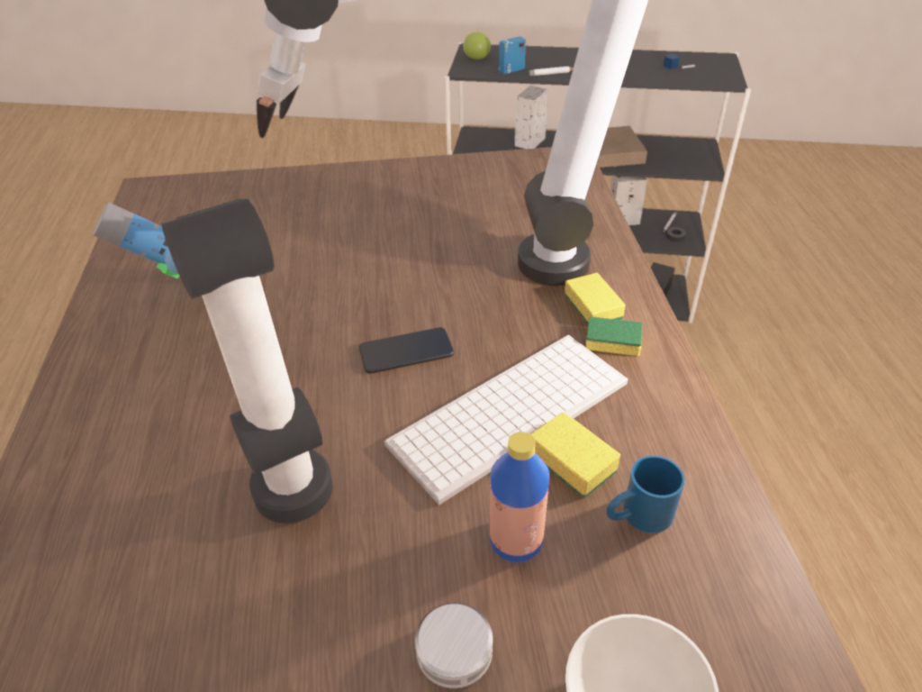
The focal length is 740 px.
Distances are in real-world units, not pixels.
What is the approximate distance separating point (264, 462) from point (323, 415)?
0.227 metres

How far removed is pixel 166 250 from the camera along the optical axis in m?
1.245

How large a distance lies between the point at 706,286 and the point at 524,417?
6.258 feet

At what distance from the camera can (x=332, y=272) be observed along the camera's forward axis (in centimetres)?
136.2

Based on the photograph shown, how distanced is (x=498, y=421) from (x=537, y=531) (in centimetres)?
21.5

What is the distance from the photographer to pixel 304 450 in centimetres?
90.8

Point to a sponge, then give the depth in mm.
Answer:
(593, 297), 1244 mm

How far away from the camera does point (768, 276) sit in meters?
2.795

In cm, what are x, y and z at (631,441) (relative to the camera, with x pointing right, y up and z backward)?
(24.3, -13.6, -105.3)

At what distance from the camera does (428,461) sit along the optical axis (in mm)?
1012

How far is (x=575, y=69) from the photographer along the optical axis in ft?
3.661

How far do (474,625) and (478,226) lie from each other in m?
0.845

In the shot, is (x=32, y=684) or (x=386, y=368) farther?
(x=386, y=368)

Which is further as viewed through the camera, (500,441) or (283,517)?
(500,441)

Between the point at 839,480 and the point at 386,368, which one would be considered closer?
the point at 386,368

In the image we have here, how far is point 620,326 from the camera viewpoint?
1196 millimetres

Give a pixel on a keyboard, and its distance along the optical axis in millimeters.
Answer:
[500,412], 1080 millimeters

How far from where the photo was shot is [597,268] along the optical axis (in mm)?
1355

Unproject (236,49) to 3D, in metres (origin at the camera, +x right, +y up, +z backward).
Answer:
(-1.115, 1.472, -3.674)
